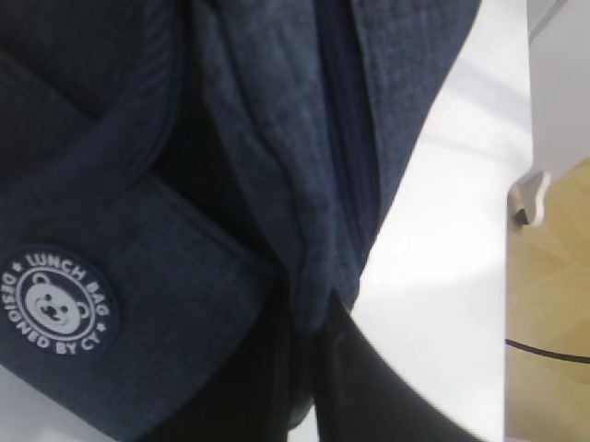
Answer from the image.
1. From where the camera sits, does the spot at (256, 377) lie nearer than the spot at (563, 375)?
Yes
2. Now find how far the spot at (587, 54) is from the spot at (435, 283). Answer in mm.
Taking depth into account, the spot at (435, 283) and the spot at (587, 54) are 1124 millimetres apart.
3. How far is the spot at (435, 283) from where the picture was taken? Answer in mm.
The camera sees the spot at (435, 283) at a depth of 252 millimetres.
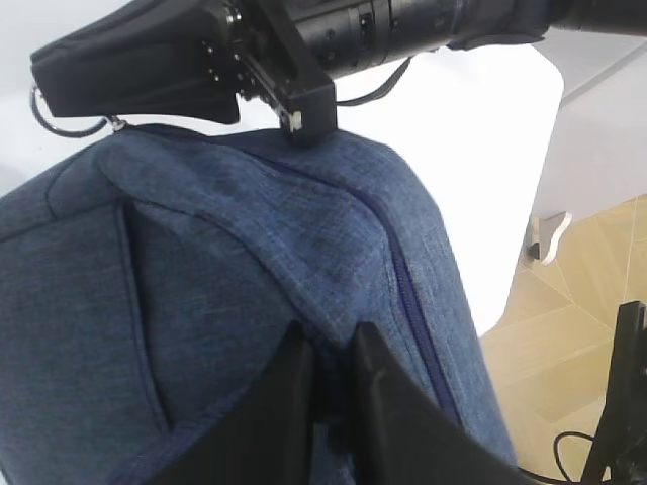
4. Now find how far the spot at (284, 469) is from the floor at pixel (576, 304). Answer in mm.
Taking depth into account, the floor at pixel (576, 304) and the spot at (284, 469) are 1911 millimetres apart.
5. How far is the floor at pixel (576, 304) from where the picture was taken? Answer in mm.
The camera sees the floor at pixel (576, 304) at a depth of 1740 millimetres.
